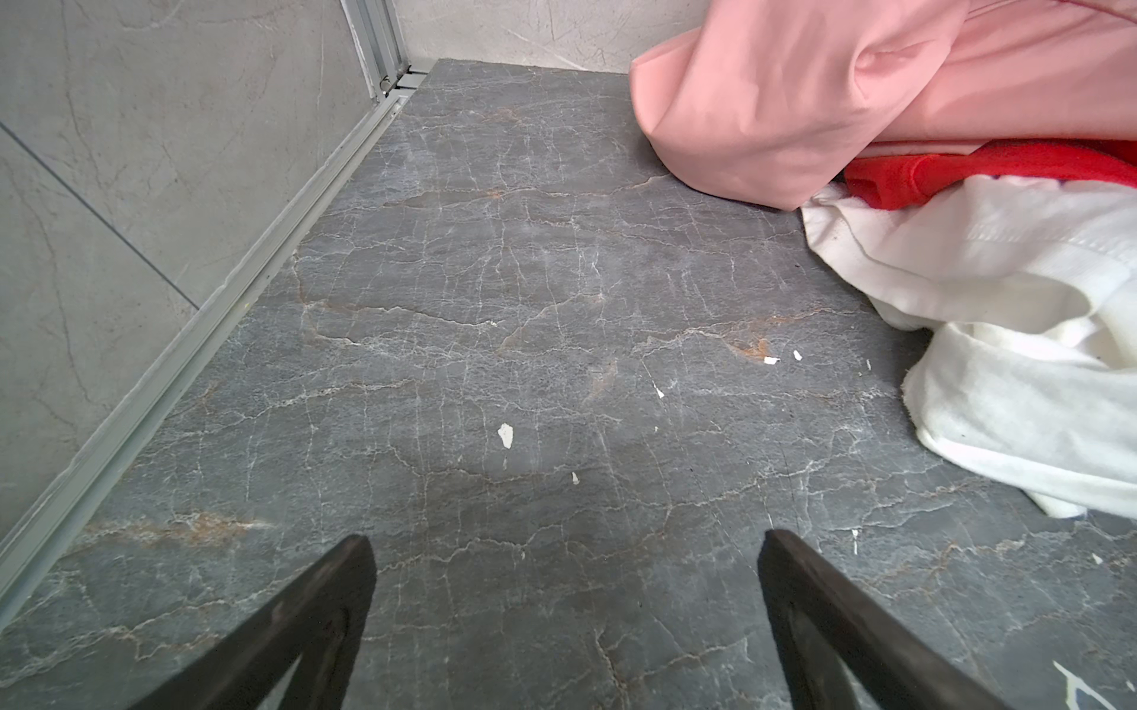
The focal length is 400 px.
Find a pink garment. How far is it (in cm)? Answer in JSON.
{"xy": [767, 94], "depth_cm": 18.2}
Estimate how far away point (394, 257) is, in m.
0.229
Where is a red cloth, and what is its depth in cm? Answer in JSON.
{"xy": [898, 181], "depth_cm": 20.3}
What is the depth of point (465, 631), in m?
0.133
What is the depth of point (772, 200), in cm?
23.5
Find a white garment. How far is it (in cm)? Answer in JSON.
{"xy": [1004, 267], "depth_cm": 14.0}
